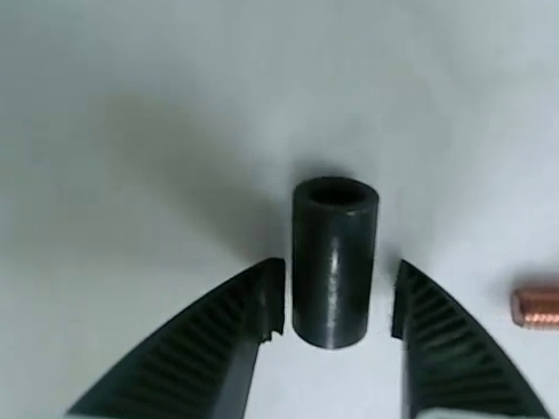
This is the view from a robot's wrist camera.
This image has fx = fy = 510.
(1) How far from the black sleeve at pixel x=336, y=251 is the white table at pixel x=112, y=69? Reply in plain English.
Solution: About 2.3 in.
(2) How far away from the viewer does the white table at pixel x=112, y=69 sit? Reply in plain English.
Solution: Roughly 4.2 in.
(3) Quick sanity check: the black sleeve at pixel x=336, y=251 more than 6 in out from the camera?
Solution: nope
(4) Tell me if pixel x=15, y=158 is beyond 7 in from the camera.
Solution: nope
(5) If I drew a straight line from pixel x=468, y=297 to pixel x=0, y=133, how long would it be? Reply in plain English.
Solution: Looks like 4.5 in.
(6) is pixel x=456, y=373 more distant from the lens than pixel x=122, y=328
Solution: nope
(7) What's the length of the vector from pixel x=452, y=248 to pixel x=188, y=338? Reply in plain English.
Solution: My estimate is 2.5 in.
